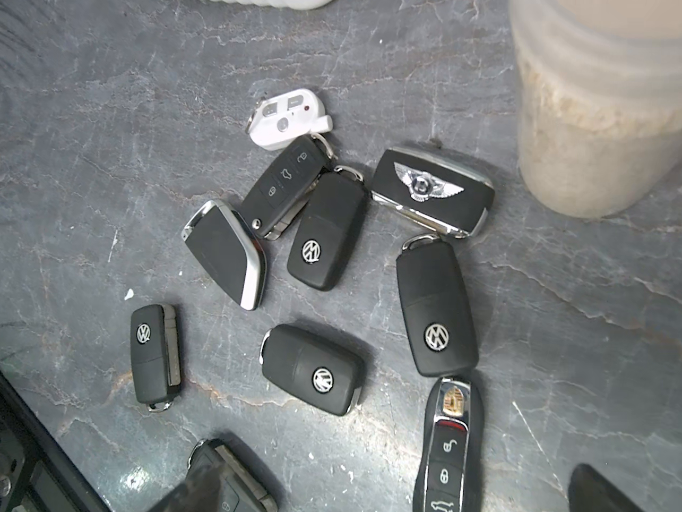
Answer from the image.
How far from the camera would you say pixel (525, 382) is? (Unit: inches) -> 6.4
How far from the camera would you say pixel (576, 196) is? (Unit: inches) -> 5.2
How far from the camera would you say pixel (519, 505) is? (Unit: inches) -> 6.2
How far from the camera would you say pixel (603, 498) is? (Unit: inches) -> 2.7
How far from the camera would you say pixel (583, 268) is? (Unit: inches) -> 6.1
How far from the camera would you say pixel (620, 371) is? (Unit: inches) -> 5.6
